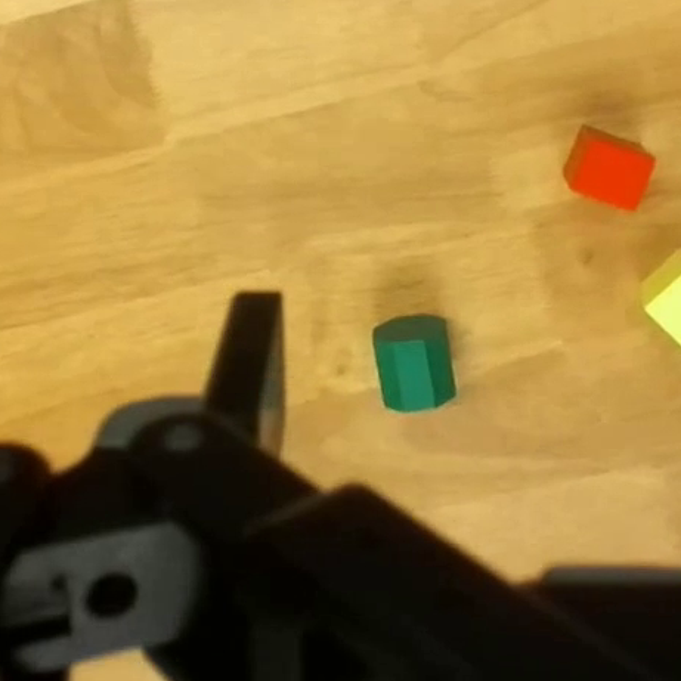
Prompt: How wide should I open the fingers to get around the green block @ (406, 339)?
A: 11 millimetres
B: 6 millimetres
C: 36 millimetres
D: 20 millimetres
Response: C

